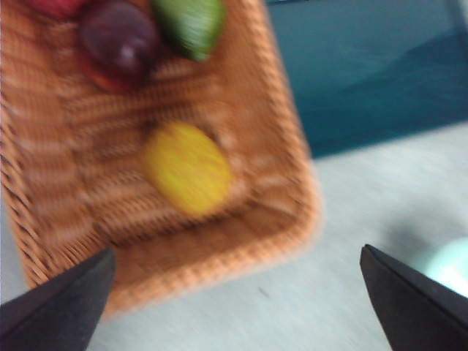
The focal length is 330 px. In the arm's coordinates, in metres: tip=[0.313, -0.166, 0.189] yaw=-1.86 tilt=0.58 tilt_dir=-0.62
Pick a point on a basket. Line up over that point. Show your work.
Basket: at (235, 252)
Going straight down, the gripper lands at: (207, 248)
Error right in the picture ≈ 0.017 m
Error up in the picture ≈ -0.002 m
Picture right, in the arm's axes = (cos(yaw), sin(yaw)) = (cos(-1.86), sin(-1.86)) = (-0.285, -0.958)
Picture up, in the arm's axes = (-sin(yaw), cos(yaw)) = (0.958, -0.285)
Move = error right × picture right + error up × picture up = 0.017 × (-0.285, -0.958) + (-0.002) × (0.958, -0.285) = (-0.007, -0.016) m
New position = tip + move = (0.313, -0.166) + (-0.007, -0.016) = (0.306, -0.182) m
Length of the move = √((-0.007)² + (-0.016)²) = 0.017 m
Lined up before the move (within 0.02 m)? 0.017 < 0.02, so yes
